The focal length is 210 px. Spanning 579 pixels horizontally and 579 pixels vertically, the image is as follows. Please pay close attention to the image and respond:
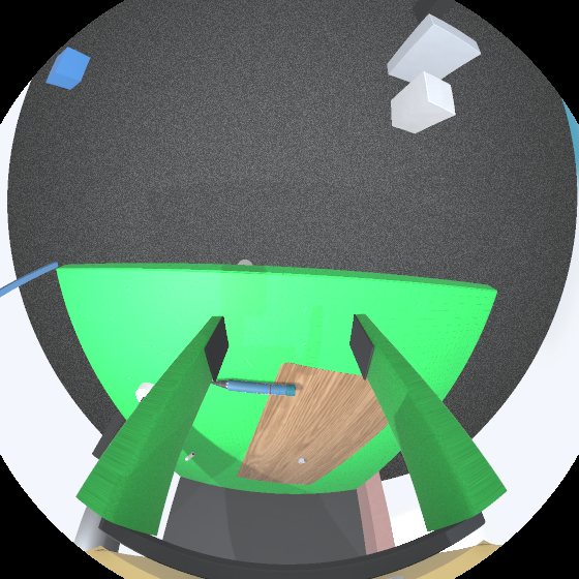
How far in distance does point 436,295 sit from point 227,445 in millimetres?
500

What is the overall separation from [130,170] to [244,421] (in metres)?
1.479

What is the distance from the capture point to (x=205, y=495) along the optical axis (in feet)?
1.708

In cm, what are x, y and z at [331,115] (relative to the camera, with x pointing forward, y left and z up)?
(81.2, -22.2, 92.5)

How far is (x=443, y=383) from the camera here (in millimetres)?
289

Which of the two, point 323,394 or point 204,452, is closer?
point 323,394

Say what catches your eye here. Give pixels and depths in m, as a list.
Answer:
- marker (256, 387): 0.260 m

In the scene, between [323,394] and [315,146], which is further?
[315,146]

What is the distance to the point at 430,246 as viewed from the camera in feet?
3.520

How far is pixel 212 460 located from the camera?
418 millimetres

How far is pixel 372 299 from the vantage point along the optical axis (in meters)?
0.224

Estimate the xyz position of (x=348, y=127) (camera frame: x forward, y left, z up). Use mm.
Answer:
(837, -317, 862)

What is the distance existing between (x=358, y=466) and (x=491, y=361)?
2.477m

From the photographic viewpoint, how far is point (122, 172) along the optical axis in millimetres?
887

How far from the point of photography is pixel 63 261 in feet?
3.599

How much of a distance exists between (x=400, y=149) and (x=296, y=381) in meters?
1.255

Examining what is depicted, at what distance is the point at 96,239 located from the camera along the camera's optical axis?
41.24 inches

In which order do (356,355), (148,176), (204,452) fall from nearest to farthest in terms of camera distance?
(356,355)
(204,452)
(148,176)
